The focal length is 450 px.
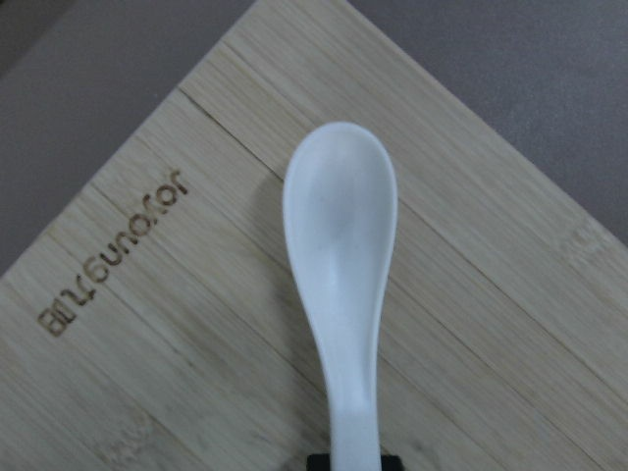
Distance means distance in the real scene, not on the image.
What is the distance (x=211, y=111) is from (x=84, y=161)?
0.175ft

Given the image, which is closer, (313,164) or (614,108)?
(313,164)

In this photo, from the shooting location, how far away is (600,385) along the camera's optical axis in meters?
0.157

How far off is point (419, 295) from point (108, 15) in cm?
15.7

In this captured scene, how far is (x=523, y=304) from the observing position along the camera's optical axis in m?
0.158

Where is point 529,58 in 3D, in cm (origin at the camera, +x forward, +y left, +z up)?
(17.6, -8.3, 6.8)

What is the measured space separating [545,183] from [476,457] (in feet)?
0.323

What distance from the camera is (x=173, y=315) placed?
0.515 feet

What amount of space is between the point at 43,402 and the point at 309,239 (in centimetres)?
10.8

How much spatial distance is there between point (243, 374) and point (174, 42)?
12.6 centimetres

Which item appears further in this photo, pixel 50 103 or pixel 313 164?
pixel 50 103

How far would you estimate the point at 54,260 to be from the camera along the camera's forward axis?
0.157m

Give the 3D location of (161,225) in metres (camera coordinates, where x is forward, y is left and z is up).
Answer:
(0.158, 0.053, 0.003)

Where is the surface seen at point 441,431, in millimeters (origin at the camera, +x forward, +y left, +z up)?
(156, -43, -68)

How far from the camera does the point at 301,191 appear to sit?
145 millimetres

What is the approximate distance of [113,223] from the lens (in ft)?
0.518

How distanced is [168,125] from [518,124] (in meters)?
0.131

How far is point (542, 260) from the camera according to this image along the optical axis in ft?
0.521

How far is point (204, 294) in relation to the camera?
15.7cm

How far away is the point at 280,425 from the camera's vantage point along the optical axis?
0.156 meters
